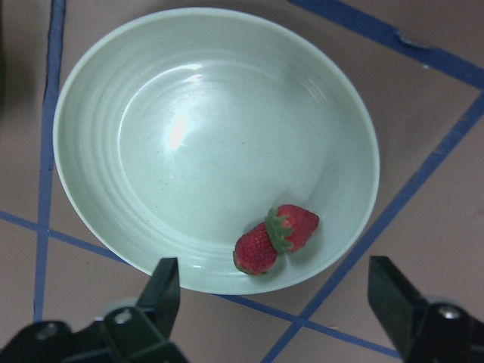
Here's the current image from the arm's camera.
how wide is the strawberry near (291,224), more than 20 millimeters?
Yes
